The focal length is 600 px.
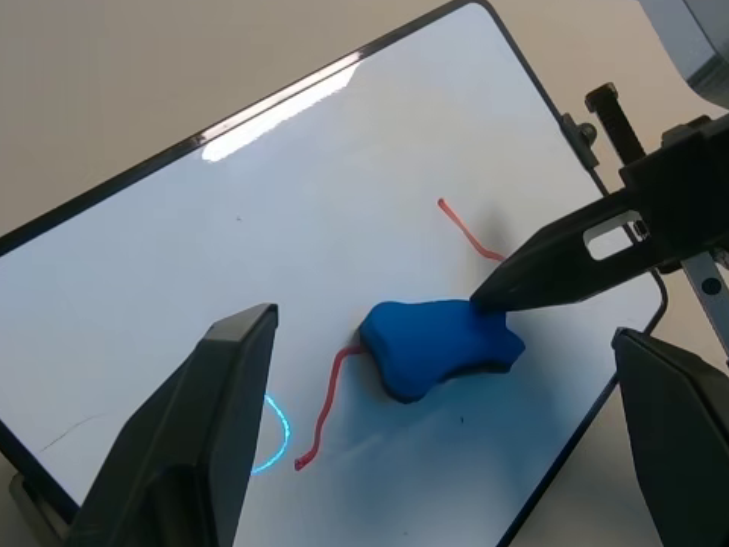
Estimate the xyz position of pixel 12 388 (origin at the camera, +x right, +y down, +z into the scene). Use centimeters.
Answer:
(-9.0, 3.0, 15.7)

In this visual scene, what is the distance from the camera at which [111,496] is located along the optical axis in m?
0.07

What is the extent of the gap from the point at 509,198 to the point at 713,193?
0.274 feet

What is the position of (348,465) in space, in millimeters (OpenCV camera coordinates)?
(-5, 65, 201)

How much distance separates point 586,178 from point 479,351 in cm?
12.3

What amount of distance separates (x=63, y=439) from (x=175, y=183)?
81mm

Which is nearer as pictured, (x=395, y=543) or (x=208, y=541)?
(x=208, y=541)

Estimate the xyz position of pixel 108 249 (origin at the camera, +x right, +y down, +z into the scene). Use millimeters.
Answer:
(-73, -7, 177)

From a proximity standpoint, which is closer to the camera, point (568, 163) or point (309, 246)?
point (309, 246)

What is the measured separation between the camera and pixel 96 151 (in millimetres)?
358

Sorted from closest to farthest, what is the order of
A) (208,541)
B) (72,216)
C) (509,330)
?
(208,541), (72,216), (509,330)

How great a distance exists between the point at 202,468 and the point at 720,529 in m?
0.07

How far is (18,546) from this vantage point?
0.776 ft

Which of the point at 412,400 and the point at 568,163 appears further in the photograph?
the point at 568,163

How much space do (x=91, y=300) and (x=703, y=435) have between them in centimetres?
15.4

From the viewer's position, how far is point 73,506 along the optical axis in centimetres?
15.7

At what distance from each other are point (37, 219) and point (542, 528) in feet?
0.77

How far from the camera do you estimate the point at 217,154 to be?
200 mm

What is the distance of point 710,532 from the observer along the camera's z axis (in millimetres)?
80

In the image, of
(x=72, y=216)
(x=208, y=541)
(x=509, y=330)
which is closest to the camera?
(x=208, y=541)

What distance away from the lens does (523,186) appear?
0.27 meters

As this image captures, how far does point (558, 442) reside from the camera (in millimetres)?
252

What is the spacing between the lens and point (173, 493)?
0.08 m
